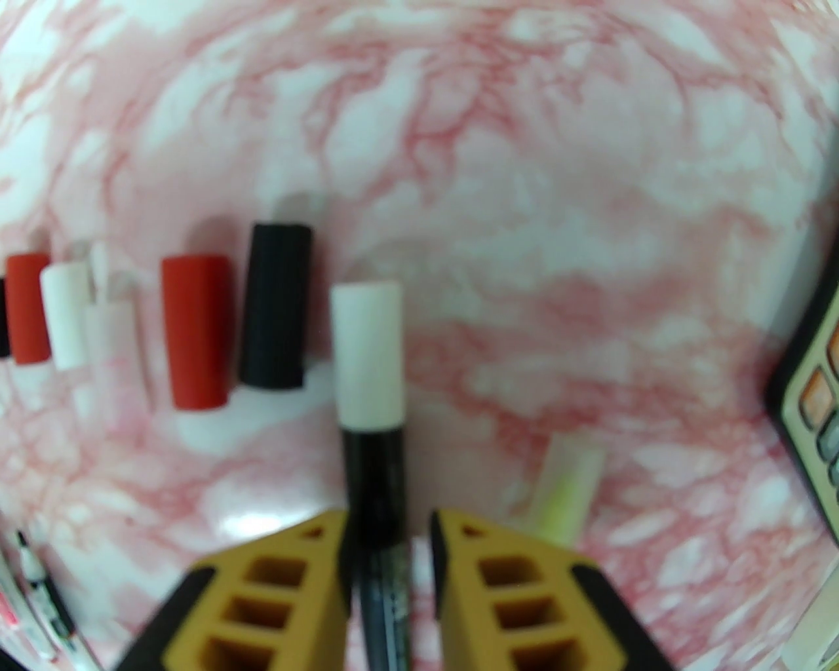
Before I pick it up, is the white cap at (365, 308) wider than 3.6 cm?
No
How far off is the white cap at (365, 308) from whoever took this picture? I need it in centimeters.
9.1 cm
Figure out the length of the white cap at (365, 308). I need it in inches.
1.2 in
